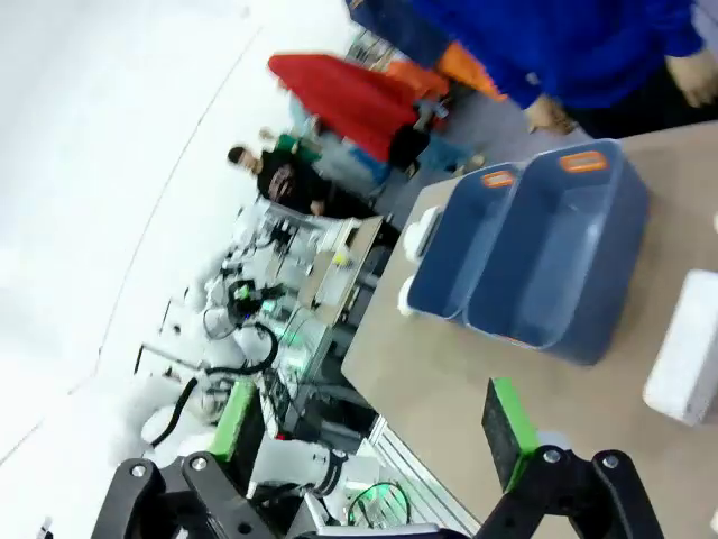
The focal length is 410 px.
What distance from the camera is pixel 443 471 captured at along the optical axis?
0.575 metres

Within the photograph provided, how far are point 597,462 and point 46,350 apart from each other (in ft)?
18.034

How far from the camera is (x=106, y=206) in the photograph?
4383mm

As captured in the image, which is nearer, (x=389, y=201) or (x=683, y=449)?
(x=683, y=449)

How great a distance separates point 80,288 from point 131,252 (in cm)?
82.1

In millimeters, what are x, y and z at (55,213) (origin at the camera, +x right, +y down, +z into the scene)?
(-3797, -792, 4028)

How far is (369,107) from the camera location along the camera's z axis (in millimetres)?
2311

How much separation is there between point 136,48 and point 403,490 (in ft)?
18.285

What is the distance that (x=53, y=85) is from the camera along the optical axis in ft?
12.083

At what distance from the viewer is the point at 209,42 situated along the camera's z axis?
4440mm

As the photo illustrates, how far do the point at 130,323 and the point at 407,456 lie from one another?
179.45 inches

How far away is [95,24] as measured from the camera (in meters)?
3.692

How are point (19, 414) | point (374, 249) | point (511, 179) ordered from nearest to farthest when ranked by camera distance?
point (511, 179) → point (374, 249) → point (19, 414)

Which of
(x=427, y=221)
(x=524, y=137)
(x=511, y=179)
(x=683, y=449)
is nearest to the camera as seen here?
(x=683, y=449)

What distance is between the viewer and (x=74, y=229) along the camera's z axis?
164.35 inches

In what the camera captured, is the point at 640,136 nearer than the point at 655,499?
No

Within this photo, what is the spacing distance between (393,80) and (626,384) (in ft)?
7.780

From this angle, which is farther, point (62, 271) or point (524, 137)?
point (62, 271)

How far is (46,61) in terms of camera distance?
350.5 centimetres

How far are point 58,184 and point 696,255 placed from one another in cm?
565.9

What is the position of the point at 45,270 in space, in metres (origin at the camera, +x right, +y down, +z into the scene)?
(-3.887, -0.091, 3.964)

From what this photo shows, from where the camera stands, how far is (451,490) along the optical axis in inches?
21.11

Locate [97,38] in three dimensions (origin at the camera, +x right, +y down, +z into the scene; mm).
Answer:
(-3375, -3059, 3780)
